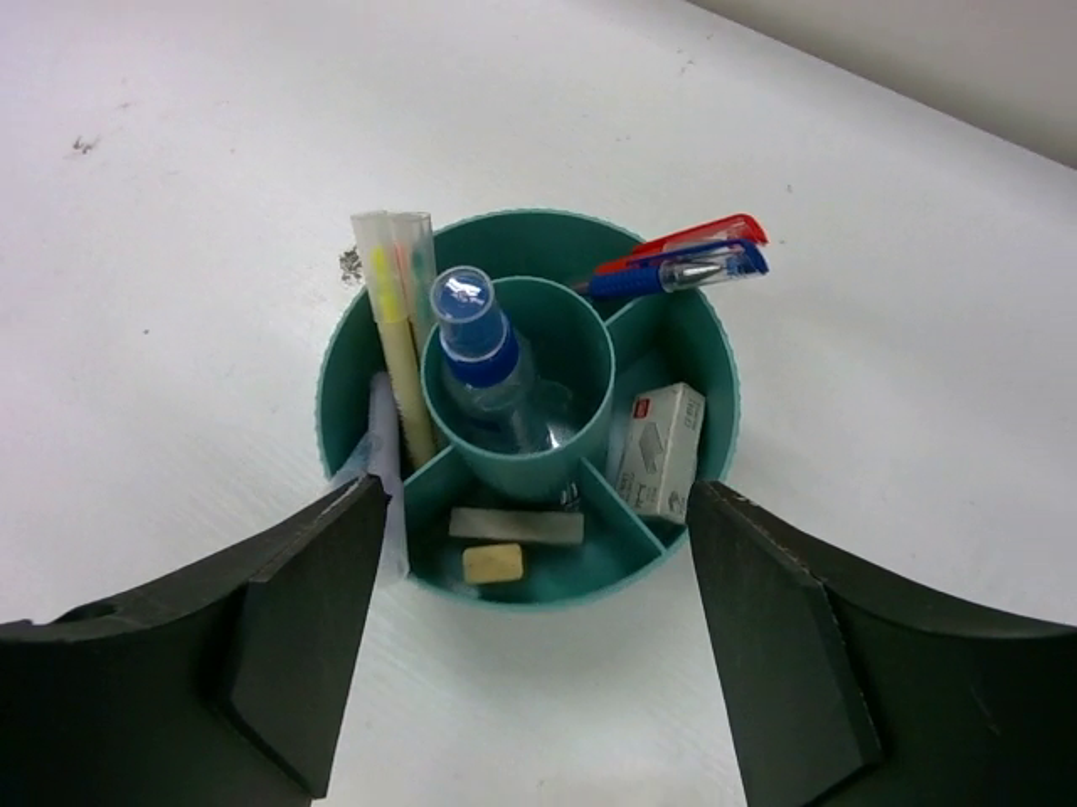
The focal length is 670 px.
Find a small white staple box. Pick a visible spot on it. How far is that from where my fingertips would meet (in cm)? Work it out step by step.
Where the fingertips would meet: at (533, 493), depth ≈ 14.9 cm
Small white staple box: at (657, 474), depth ≈ 24.8 cm
Ahead = object depth - fingertip depth = 24.8 - 14.9 = 9.9 cm
Right of the fingertips ≈ 4.6 cm
Down from the fingertips ≈ 0.7 cm
Straight-line distance = sqrt(ahead^2 + right^2 + down^2) = sqrt(9.9^2 + 4.6^2 + 0.7^2) = 10.9 cm
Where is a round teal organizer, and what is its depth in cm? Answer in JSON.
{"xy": [667, 337], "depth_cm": 28.1}
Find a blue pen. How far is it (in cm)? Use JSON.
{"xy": [690, 268], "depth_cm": 22.0}
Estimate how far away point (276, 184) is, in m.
0.38
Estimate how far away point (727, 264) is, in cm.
21.1
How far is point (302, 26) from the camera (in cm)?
42.2
